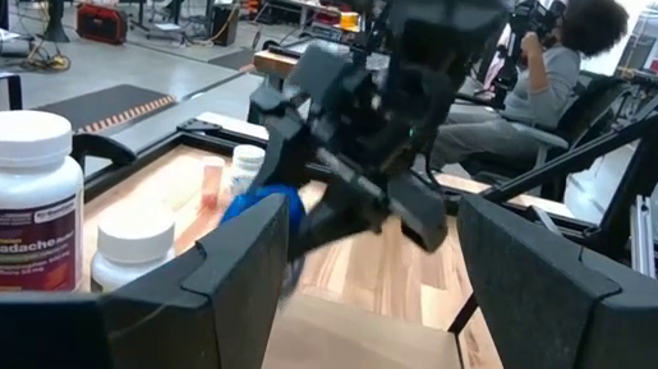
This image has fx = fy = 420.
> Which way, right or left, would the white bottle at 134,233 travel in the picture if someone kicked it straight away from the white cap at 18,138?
Right.
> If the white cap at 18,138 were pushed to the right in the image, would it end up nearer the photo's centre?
Yes.
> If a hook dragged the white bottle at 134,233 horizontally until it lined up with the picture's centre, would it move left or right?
Right.
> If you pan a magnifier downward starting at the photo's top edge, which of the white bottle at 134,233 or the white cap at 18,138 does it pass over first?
The white cap.
